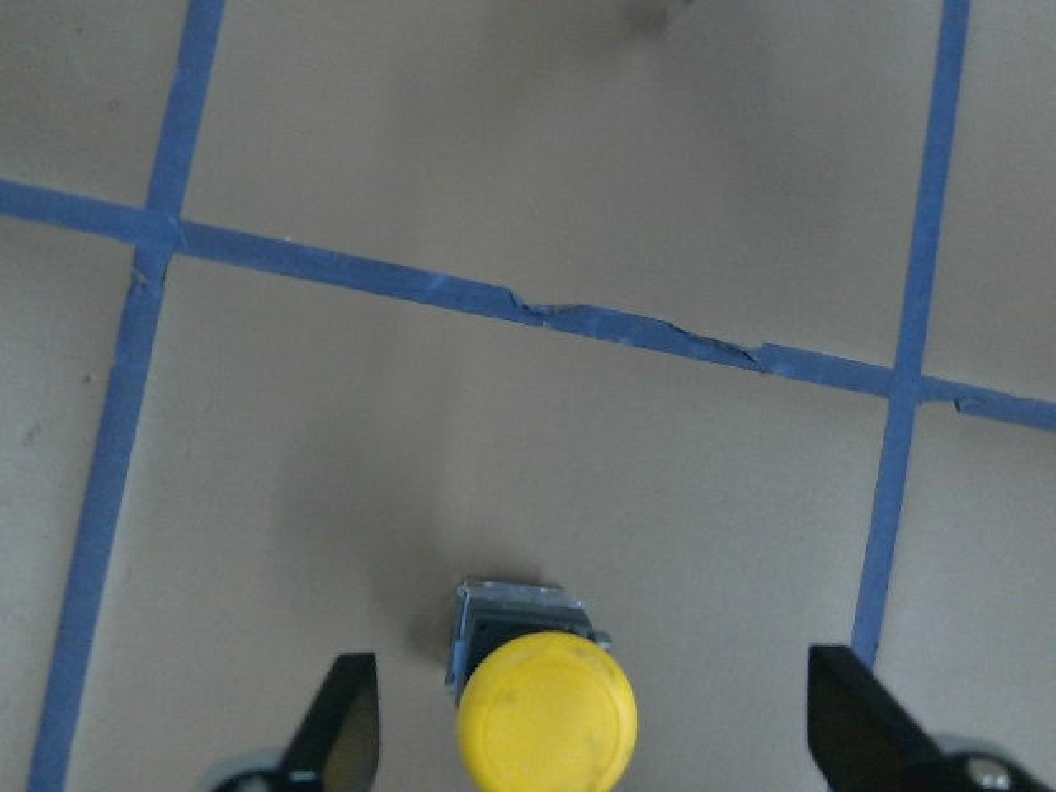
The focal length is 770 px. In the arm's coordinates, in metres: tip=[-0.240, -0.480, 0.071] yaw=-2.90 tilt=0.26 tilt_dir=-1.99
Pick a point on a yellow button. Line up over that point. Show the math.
Yellow button: pixel (545, 713)
Spot straight below the gripper: (584, 667)
Offset right in the image ≈ -0.008 m
Offset up in the image ≈ -0.009 m
Image right, in the arm's axes = (cos(yaw), sin(yaw)) = (cos(-2.90), sin(-2.90)) = (-0.971, -0.239)
Image up, in the arm's axes = (-sin(yaw), cos(yaw)) = (0.239, -0.971)
Move = offset right × image right + offset up × image up = -0.008 × (-0.971, -0.239) + (-0.009) × (0.239, -0.971) = (0.006, 0.011) m
Goal = tip + move = (-0.240, -0.480) + (0.006, 0.011) = (-0.234, -0.469) m
Distance to move = √(0.006² + 0.011²) = 0.013 m
Lined up already (within 0.02 m)? 0.013 < 0.02, so yes
